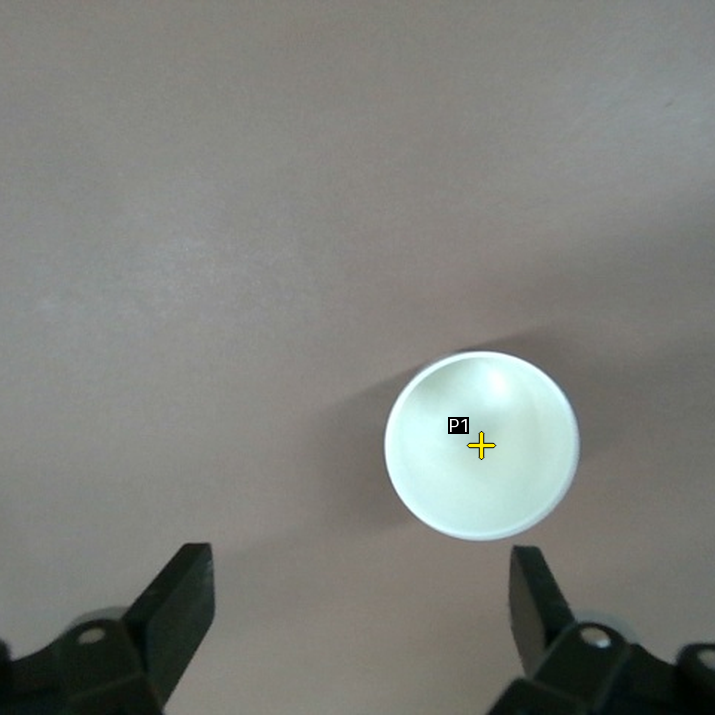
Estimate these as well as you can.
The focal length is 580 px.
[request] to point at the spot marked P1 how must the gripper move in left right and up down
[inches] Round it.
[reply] That's 2 inches to the right and 0 inches up.
